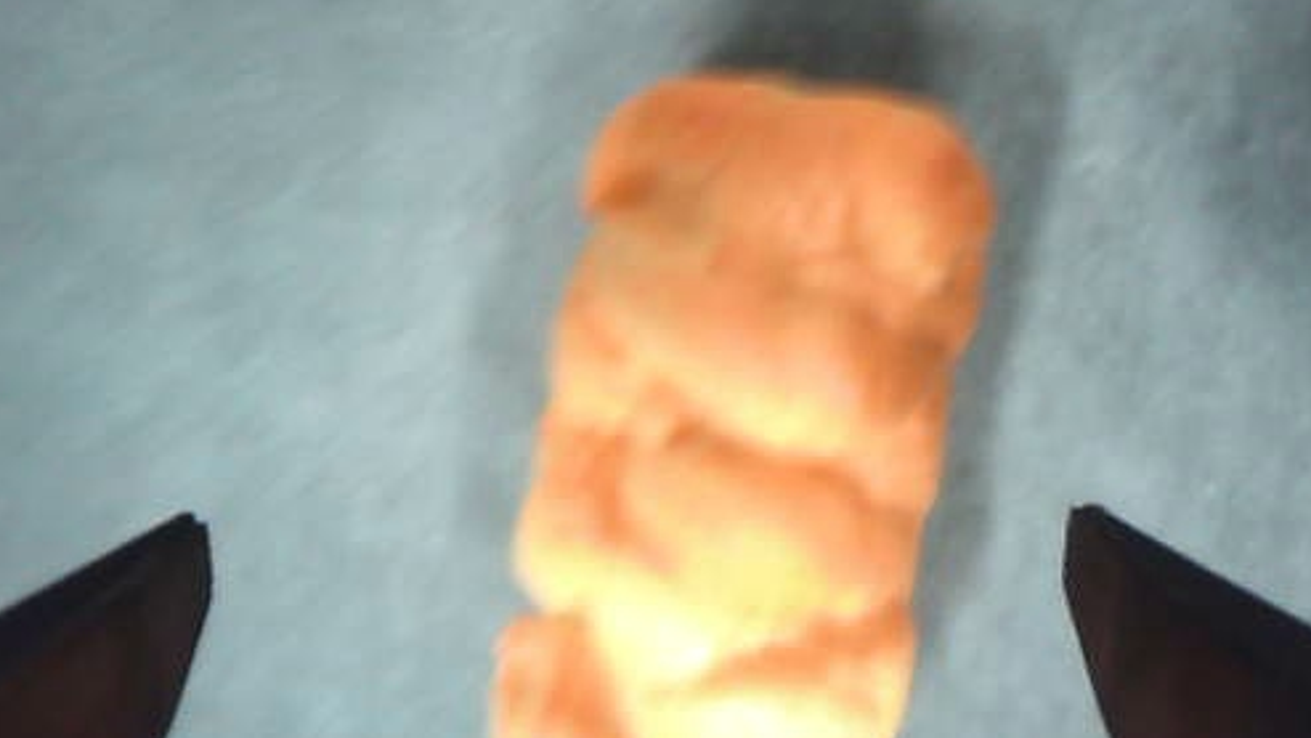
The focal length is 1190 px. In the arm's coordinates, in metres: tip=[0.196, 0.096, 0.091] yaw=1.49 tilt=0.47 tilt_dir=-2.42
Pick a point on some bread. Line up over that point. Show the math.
Bread: at (736, 479)
Going straight down, the gripper lands at: (735, 476)
Offset right in the image ≈ 0.000 m
Offset up in the image ≈ -0.001 m
Image right, in the arm's axes = (cos(yaw), sin(yaw)) = (cos(1.49), sin(1.49)) = (0.081, 0.997)
Image up, in the arm's axes = (-sin(yaw), cos(yaw)) = (-0.997, 0.081)
Move = offset right × image right + offset up × image up = 0.000 × (0.081, 0.997) + (-0.001) × (-0.997, 0.081) = (0.001, 0.000) m
Target = tip + move = (0.196, 0.096) + (0.001, 0.000) = (0.197, 0.096) m
Length of the move = √(0.001² + 0.000²) = 0.001 m
Lined up to begin with (within 0.02 m)? 0.001 < 0.02, so yes
